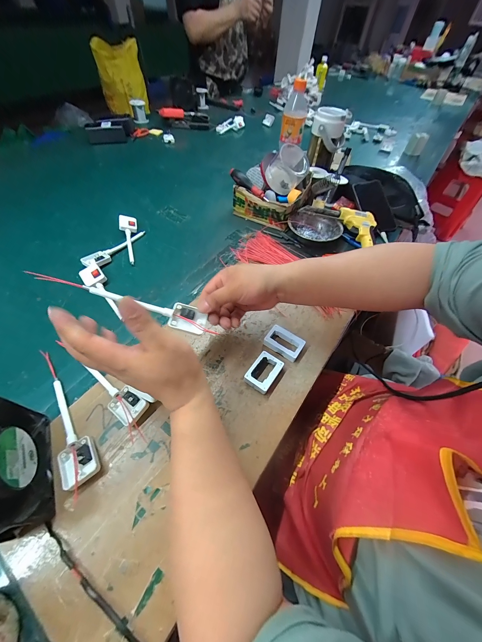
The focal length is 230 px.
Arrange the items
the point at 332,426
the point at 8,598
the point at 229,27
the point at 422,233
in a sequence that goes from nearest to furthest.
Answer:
1. the point at 8,598
2. the point at 332,426
3. the point at 422,233
4. the point at 229,27

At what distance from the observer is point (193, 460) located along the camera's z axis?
22.4 cm

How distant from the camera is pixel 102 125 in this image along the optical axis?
814 millimetres

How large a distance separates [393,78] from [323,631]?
8.782ft

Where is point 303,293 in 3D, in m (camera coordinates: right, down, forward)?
(0.088, -0.039, 0.334)

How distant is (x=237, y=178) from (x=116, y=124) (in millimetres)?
590

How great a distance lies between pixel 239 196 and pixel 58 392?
54.7 centimetres

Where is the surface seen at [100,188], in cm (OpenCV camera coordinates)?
(-40.3, -38.1, 67.4)

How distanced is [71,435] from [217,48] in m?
1.72

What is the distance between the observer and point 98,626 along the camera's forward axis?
216mm

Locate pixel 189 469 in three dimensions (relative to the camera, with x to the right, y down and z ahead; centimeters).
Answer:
(-4.9, 14.0, 22.1)

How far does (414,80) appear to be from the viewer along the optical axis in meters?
1.65

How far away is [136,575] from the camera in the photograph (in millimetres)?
238

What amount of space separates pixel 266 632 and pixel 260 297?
0.998 ft

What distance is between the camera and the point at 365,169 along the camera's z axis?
65.4 centimetres

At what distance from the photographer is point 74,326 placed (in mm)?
219

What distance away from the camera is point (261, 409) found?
33.9cm

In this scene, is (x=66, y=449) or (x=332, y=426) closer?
(x=66, y=449)

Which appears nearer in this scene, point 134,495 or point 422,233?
point 134,495

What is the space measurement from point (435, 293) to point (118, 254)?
1.885 ft

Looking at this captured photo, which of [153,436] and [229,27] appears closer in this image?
[153,436]

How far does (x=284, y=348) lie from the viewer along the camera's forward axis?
1.248 feet

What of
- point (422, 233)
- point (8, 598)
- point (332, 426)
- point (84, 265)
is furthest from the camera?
point (422, 233)
